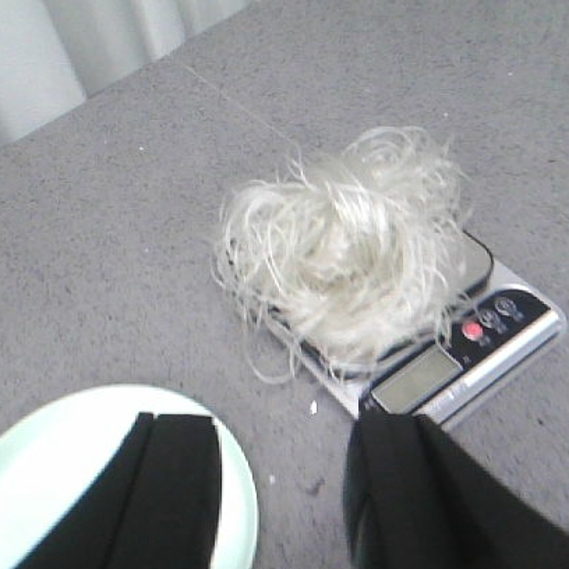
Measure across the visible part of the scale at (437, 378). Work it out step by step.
Actual span ≈ 14.6 cm
Opposite edges: (346, 406), (527, 283)
Span in the image = √((527 − 346)² + (406 − 283)²) = 219 px
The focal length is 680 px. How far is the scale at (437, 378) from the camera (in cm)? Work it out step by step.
Depth = focal length × actual span / span in the image = 680 × 14.6 / 219 = 45.3 cm
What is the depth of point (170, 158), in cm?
60.5
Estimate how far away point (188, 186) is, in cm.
58.0
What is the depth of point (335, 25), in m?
0.687
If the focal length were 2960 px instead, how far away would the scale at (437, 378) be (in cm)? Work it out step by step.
Depth = focal length × actual span / span in the image = 2960 × 14.6 / 219 = 197.3 cm
